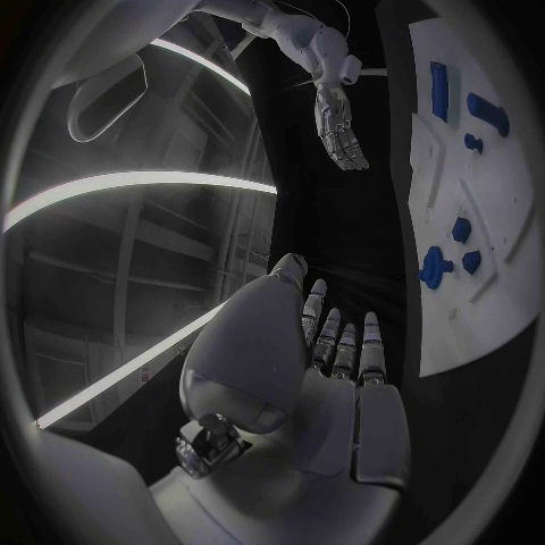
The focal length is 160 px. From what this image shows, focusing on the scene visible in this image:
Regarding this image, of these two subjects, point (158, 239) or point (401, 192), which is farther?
point (158, 239)

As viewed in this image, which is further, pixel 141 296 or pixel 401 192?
pixel 141 296

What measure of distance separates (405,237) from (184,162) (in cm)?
272.9

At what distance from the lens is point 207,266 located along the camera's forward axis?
2.456 metres

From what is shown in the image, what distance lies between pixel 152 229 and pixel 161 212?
0.218 meters

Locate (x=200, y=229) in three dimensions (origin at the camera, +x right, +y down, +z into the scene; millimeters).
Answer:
(-1159, -550, 2217)

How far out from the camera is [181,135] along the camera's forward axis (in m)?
1.745

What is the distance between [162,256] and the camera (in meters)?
1.780

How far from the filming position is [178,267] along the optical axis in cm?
201.6

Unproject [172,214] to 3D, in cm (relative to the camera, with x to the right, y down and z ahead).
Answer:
(-140.3, -65.5, 177.6)

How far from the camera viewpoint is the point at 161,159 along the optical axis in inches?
63.48

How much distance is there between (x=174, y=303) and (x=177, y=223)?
0.979 metres

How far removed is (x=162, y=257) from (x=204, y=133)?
181.0 centimetres

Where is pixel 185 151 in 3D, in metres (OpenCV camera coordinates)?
(-1.394, -1.541, 1.892)

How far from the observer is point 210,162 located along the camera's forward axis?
91.84 inches

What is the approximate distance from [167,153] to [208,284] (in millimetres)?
1837

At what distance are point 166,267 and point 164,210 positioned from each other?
2.073 feet

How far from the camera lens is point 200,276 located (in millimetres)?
2378

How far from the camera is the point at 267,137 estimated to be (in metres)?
1.327

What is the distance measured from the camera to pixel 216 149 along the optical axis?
2346mm
